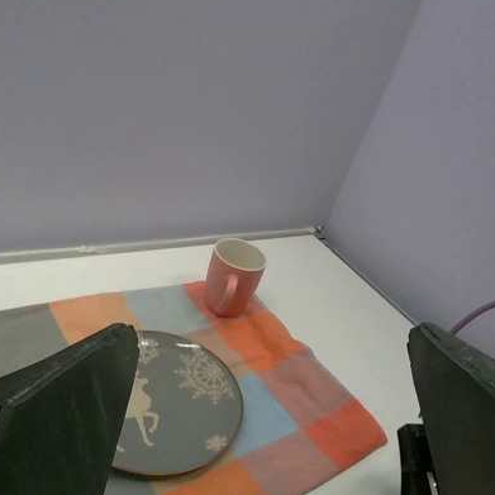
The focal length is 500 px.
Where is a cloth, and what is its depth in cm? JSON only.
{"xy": [307, 429], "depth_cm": 63.9}
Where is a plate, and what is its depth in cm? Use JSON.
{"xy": [185, 404], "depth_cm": 59.7}
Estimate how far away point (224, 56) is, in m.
0.745
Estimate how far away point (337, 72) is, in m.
0.894
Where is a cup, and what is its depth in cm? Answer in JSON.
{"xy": [236, 269], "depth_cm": 70.0}
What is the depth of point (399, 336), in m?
0.892
